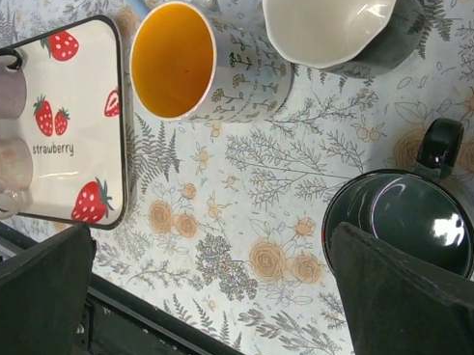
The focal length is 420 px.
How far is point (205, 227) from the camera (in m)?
0.454
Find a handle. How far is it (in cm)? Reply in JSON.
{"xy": [438, 151], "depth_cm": 24.1}
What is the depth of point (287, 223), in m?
0.393
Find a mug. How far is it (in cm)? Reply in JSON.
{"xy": [412, 207], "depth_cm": 30.2}
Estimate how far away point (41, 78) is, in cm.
61.5
